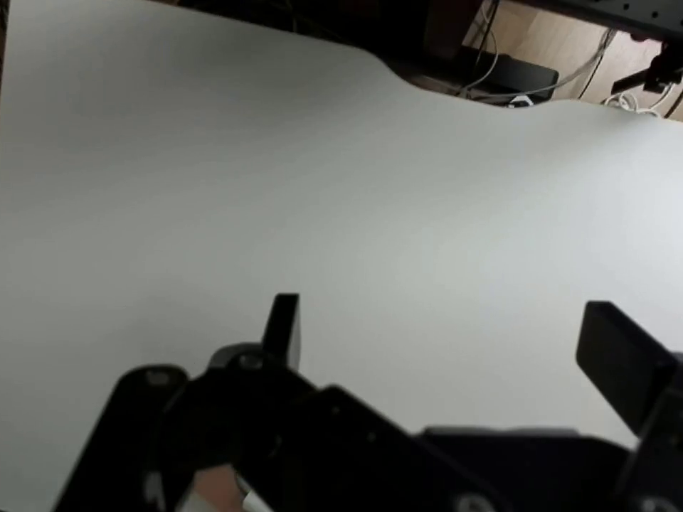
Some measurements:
### Determine the distance from pixel <363, 171> to the box at <218, 486>.
A) 192.7 centimeters
B) 43.0 centimeters
C) 20.3 centimeters
D) 91.1 centimeters
B

### how far pixel <625, 331> from pixel <647, 280>
A) 61.1 centimeters
B) 35.2 centimeters
A

### Is pixel <601, 329> set back farther from the camera than the box at <218, 486>?
A) Yes
B) No
B

### Compute the depth of pixel <568, 375> in camera coordinates.
A) 139.1 centimeters
B) 34.4 centimeters
C) 69.2 centimeters
D) 17.1 centimeters
C

### Estimate depth: pixel <647, 280>.
A) 66.1 centimeters
B) 134.9 centimeters
A

